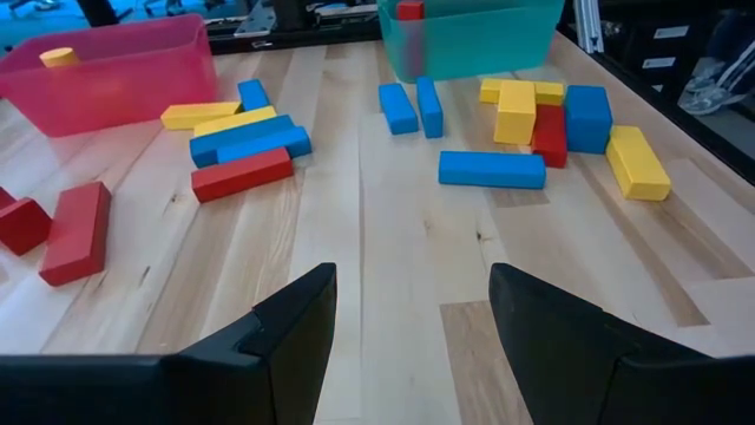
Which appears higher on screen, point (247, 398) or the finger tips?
the finger tips
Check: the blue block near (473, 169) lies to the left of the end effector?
no
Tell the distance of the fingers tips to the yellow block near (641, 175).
~22.5 centimeters
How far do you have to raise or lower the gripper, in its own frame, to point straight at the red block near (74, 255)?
4.9 centimeters down
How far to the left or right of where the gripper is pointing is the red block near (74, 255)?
20.3 centimeters to the left
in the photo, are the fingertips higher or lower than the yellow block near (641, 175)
lower
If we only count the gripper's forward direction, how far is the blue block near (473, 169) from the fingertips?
~17.5 centimeters
